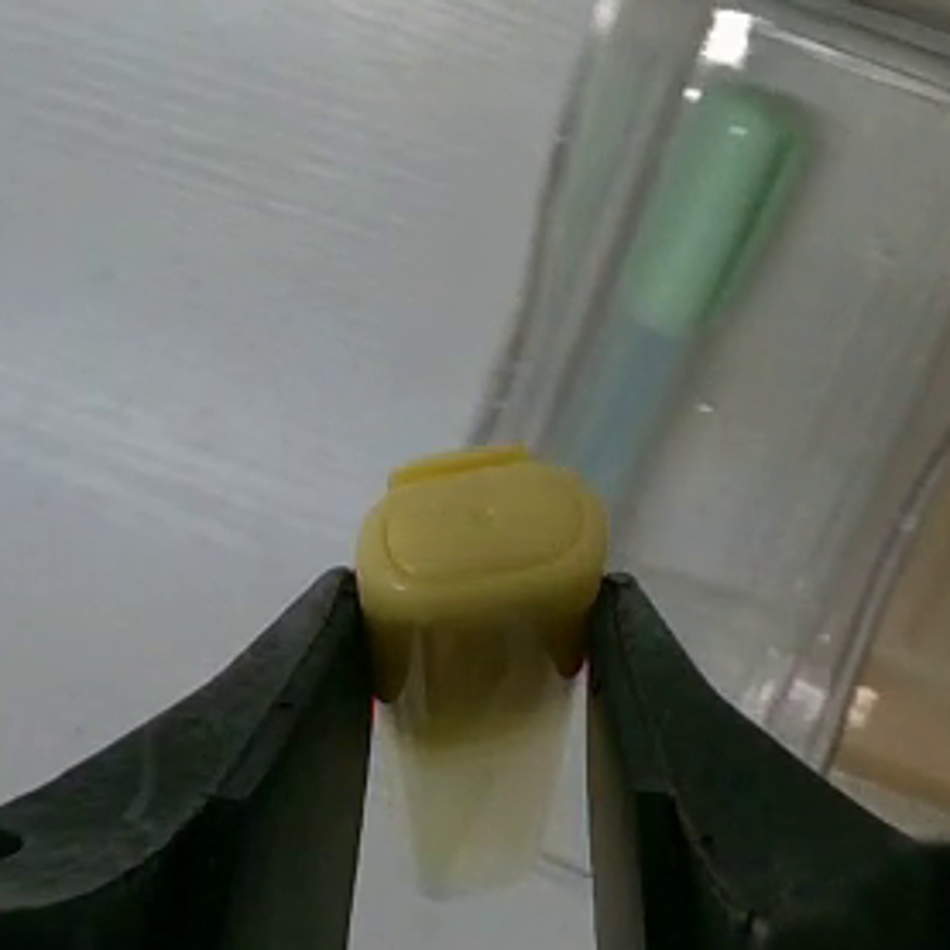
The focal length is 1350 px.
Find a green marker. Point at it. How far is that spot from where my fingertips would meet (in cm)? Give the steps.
Where the fingertips would meet: pixel (477, 602), depth ~ 14.9 cm
Green marker: pixel (732, 156), depth ~ 26.4 cm
Ahead = object depth - fingertip depth = 26.4 - 14.9 = 11.5 cm
Right of the fingertips ~ 4.5 cm
Down from the fingertips ~ -7.3 cm
Distance = sqrt(ahead**2 + right**2 + down**2) = sqrt(11.5**2 + 4.5**2 + (-7.3)**2) = 14.3 cm
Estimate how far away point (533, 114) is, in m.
0.272
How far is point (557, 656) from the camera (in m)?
0.131
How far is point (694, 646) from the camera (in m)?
0.301
